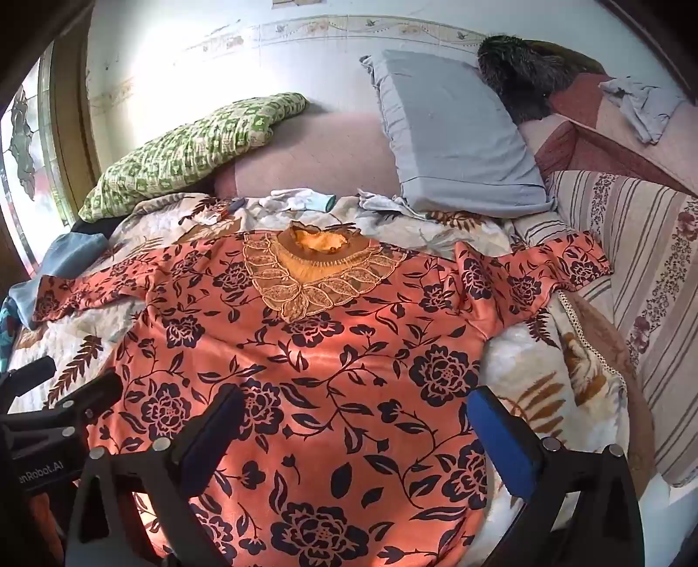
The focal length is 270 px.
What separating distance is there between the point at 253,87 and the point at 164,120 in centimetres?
43.8

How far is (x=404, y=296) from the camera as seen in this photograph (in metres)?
0.386

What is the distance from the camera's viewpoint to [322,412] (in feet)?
0.794

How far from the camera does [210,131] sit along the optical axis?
1.615 feet

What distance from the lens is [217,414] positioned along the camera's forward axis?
8.4 cm

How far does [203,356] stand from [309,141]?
0.571 meters

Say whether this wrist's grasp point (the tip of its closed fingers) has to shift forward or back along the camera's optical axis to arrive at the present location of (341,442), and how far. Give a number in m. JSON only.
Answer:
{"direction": "forward", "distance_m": 0.097}

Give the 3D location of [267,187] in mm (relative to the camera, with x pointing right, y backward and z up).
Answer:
(-223, -619, 308)

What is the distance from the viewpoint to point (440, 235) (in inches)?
19.84

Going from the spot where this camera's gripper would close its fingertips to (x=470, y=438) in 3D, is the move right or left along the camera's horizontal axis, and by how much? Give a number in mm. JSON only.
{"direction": "right", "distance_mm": 110}

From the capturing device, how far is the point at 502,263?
1.458ft

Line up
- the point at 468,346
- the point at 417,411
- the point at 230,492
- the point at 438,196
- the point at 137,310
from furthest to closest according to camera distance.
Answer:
the point at 438,196, the point at 137,310, the point at 468,346, the point at 417,411, the point at 230,492

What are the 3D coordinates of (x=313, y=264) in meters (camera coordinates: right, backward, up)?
(-0.066, -0.427, 0.069)

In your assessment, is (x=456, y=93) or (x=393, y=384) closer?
(x=393, y=384)

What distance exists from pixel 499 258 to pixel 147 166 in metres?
0.888

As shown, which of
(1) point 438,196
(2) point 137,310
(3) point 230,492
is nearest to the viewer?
(3) point 230,492

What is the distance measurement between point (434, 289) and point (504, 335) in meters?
0.127

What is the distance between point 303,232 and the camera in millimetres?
474

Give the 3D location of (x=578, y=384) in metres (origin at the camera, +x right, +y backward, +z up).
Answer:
(0.293, -0.250, -0.100)

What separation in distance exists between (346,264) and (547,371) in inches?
12.99

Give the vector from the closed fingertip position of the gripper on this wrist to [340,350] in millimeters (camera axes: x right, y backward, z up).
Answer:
(-16, -166, -11)

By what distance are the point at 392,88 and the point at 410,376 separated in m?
0.641

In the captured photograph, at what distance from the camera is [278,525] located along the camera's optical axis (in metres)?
0.166

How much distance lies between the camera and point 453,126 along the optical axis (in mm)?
476

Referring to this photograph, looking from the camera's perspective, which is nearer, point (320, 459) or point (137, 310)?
point (320, 459)

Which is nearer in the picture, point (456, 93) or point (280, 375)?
point (280, 375)

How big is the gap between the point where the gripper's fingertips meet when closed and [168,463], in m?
0.093
